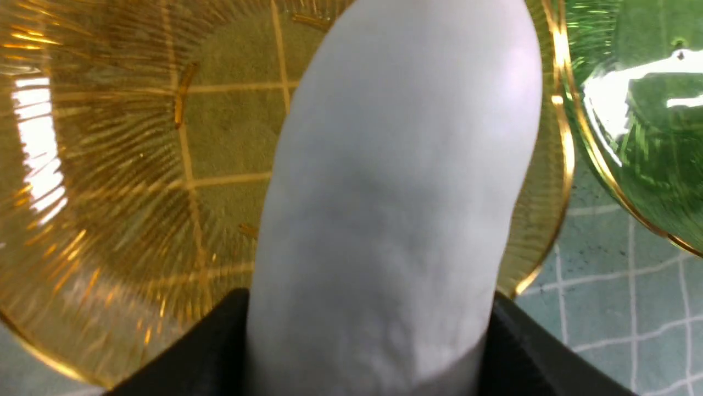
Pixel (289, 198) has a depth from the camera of 8.2 cm.
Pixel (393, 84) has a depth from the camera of 7.4 cm.
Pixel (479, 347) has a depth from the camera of 9.0 cm.
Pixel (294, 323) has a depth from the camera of 8.1 cm.
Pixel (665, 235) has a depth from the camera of 26.7 cm.
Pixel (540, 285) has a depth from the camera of 28.2 cm.
